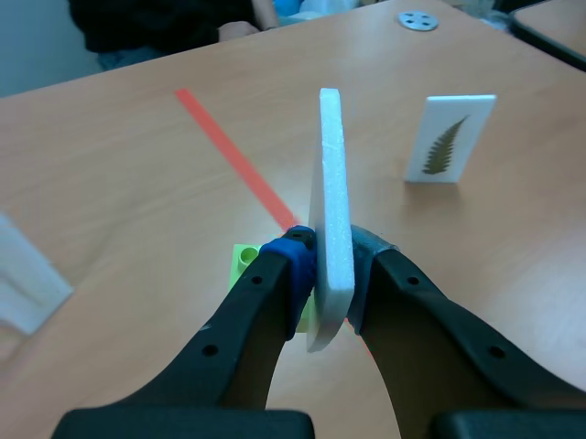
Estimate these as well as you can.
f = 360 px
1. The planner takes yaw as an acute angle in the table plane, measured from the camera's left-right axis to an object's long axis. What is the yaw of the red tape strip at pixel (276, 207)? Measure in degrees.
Approximately 56 deg.
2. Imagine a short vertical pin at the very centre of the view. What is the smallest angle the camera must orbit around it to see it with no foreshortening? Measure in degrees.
Approximately 53 deg.
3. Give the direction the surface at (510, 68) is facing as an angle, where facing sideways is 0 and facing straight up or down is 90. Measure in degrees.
Approximately 90 deg.
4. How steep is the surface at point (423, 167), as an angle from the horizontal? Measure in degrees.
Approximately 79 deg.
